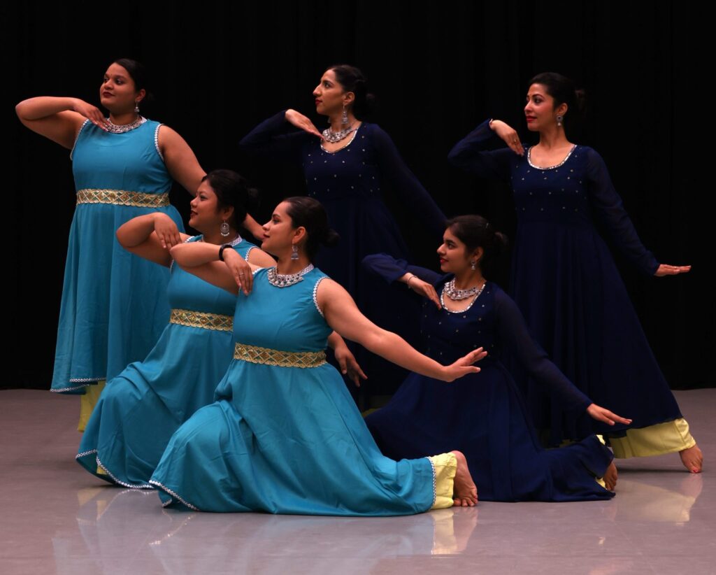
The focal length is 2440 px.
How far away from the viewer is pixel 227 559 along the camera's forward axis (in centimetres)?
634

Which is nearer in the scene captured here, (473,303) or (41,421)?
(473,303)

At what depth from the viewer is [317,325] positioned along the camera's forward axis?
297 inches

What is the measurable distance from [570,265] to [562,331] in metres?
0.24

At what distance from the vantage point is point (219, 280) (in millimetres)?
7896

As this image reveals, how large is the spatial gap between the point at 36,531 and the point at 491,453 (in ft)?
5.40

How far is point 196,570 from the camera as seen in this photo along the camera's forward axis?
6170 mm

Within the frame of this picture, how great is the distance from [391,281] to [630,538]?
1862mm

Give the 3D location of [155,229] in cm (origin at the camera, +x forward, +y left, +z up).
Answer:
(817, 68, 19)

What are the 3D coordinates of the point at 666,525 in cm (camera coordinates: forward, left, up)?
(711, -90, -69)

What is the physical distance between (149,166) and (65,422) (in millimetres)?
2050

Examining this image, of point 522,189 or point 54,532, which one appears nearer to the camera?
point 54,532

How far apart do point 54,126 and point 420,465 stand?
240cm

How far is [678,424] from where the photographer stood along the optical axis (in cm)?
866

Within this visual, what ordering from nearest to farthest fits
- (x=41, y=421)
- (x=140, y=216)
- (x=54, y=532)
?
(x=54, y=532) < (x=140, y=216) < (x=41, y=421)

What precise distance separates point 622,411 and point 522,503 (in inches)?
42.0

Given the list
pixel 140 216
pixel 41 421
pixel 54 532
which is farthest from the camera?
pixel 41 421

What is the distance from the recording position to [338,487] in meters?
7.35

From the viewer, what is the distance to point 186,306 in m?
8.22

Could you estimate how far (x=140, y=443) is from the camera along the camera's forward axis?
8.08 meters

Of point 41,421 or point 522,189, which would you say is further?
point 41,421

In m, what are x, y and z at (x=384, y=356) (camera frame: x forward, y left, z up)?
(7.23, -0.08, -0.20)

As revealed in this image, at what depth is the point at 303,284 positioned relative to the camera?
7.56m
